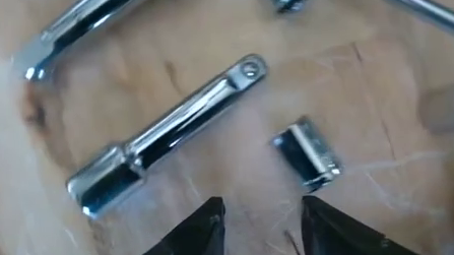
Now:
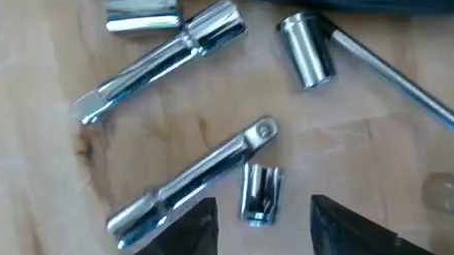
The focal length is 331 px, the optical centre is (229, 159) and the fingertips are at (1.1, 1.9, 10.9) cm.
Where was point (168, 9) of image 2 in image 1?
out of view
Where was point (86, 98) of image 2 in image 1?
[28, 48]
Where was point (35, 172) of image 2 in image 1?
out of view
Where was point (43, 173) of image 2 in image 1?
out of view
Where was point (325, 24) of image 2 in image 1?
out of view
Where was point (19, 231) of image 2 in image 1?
out of view
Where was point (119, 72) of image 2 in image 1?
[64, 14]
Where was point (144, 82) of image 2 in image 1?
[96, 22]
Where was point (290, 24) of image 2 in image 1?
out of view
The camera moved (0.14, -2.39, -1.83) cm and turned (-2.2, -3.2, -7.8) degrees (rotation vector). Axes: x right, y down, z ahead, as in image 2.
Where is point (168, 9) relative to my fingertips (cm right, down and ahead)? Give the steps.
In image 1: out of view, so can't triangulate
Depth ≈ 11.8 cm
Right of the camera = (x - centre x) * depth / focal length = (168 - 229) * 11.8 / 331 = -2.2 cm
Down from the camera = (y - centre y) * depth / focal length = (9 - 159) * 11.8 / 331 = -5.3 cm
Offset = (right, down, depth) - fingertips = (-2.2, -5.3, 11.8) - (1.1, 1.9, 10.9) = (-3.3, -7.2, 0.9) cm
Would the fingertips close on that exact spot? no
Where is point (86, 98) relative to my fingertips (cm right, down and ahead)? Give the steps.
In image 1: (28, 48)
Lens distortion: small
Without the rotation = (28, 48) rotated by (2.2, 3.2, 7.8) degrees = (67, 13)
Shift in y = 13 - 98 = -85 px
Pixels from centre = 13 - 159 = -146 px
Depth = (focal length * move down - pixels from centre * move ahead) / shift = (331 * (-2.39) - (-146) * (-1.83)) / (-85) = (-791.09 - 267.18) / (-85) = -1058.27 / (-85) = 12.5 cm
Right of the camera = (x - centre x) * depth / focal length = (86 - 229) * 12.5 / 331 = -5.4 cm
Down from the camera = (y - centre y) * depth / focal length = (98 - 159) * 12.5 / 331 = -2.3 cm
Offset = (right, down, depth) - fingertips = (-5.4, -2.3, 12.5) - (1.1, 1.9, 10.9) = (-6.5, -4.2, 1.6) cm
Would the fingertips close on that exact spot? no
